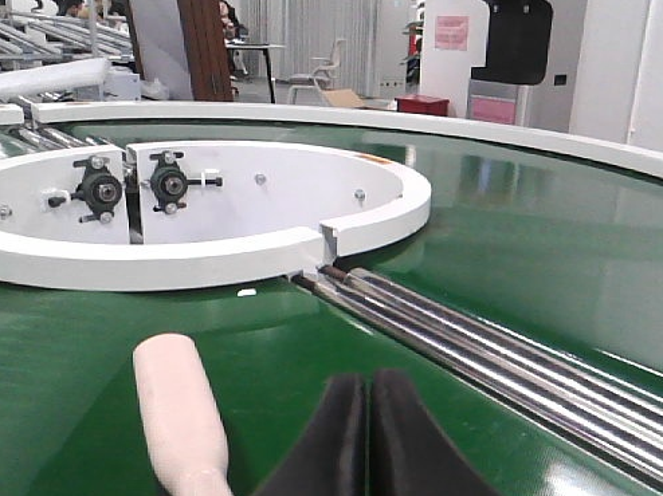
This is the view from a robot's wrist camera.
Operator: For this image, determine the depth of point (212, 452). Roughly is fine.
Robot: 0.31m
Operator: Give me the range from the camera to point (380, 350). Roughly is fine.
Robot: 0.53m
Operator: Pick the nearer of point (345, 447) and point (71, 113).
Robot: point (345, 447)
